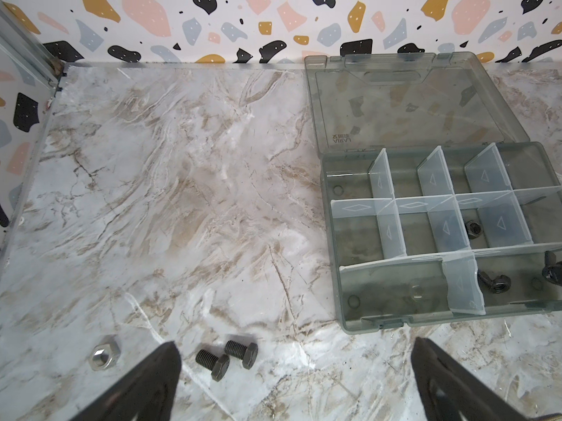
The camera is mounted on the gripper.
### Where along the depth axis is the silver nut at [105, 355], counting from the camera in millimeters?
274 millimetres

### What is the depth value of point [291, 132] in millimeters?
369 millimetres

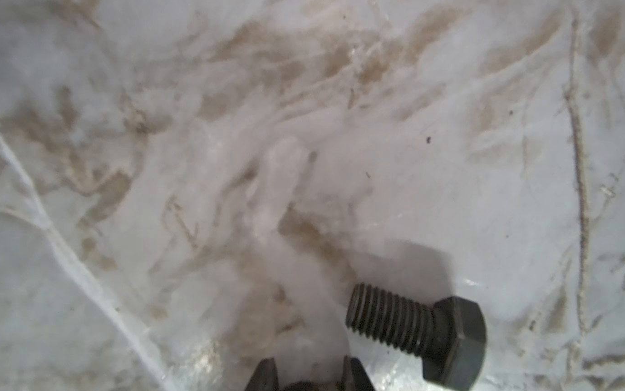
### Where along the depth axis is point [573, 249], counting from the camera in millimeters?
95 millimetres

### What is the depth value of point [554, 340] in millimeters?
97 millimetres

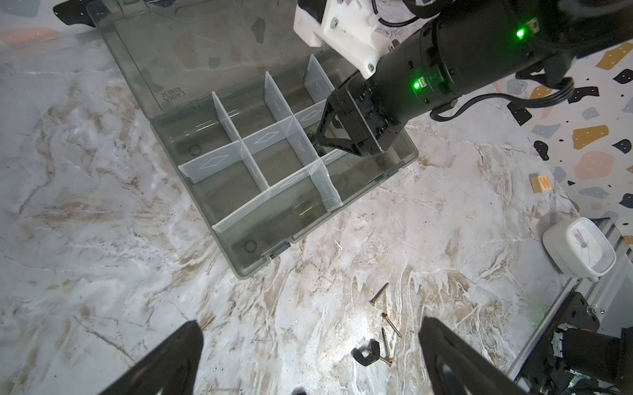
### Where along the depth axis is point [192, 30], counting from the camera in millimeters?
330 millimetres

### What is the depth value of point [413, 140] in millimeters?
394 millimetres

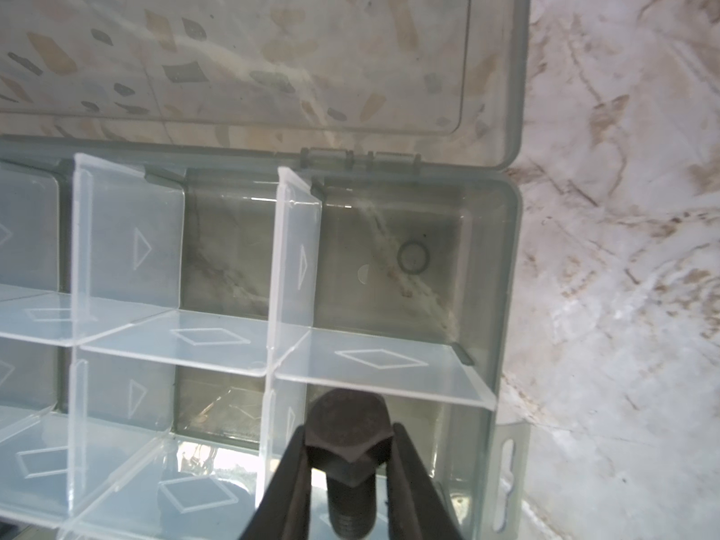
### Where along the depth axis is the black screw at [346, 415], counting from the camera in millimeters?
87 millimetres

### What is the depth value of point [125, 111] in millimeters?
158 millimetres

